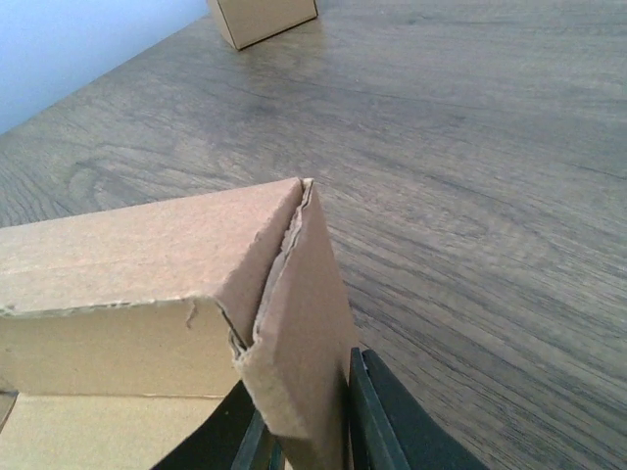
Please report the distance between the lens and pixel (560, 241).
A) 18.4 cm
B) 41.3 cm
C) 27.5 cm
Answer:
A)
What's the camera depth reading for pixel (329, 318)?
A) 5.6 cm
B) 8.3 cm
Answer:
B)
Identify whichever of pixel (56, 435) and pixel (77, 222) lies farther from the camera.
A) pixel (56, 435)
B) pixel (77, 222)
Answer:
A)
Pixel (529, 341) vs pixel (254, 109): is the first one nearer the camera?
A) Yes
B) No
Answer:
A)
